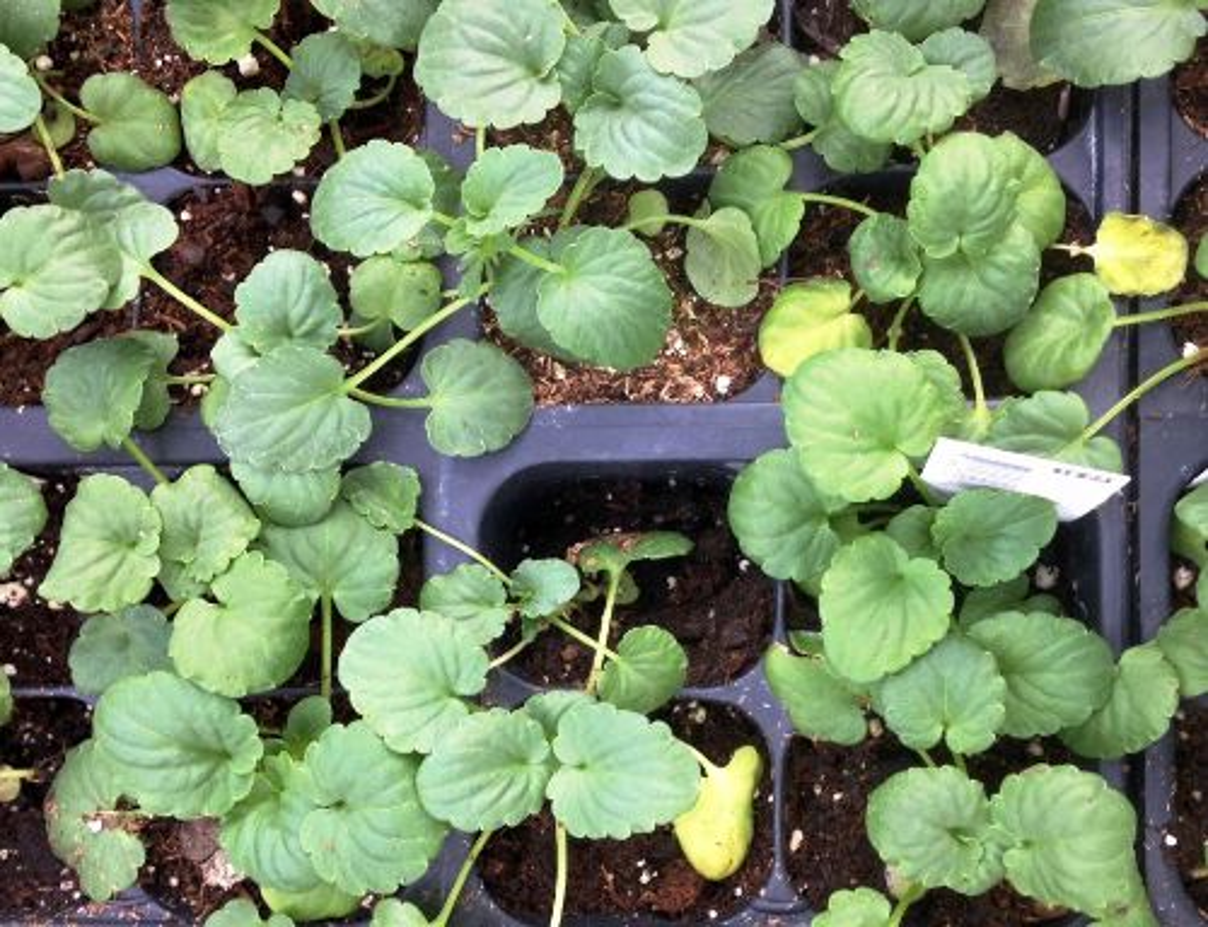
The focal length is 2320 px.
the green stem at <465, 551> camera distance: 45.2 cm
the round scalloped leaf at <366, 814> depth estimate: 42.3 cm
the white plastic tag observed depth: 41.8 cm
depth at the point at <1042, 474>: 41.3 cm
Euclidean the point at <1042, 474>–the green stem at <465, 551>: 11.3 cm
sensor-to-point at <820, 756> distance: 45.0 cm
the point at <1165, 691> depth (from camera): 42.1 cm
